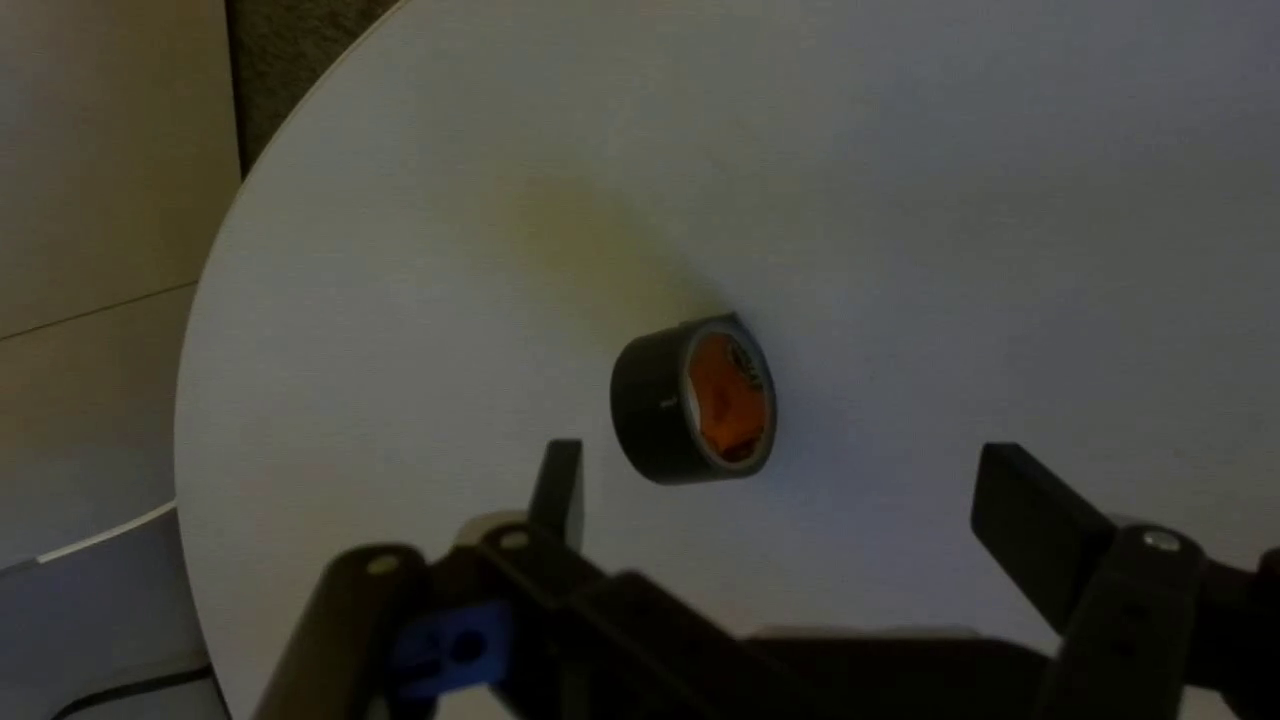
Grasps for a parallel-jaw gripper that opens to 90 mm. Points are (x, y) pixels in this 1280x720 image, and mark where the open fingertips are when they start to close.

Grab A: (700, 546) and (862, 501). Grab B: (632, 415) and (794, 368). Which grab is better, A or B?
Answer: B

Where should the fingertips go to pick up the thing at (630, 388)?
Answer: [[600, 355], [803, 337]]

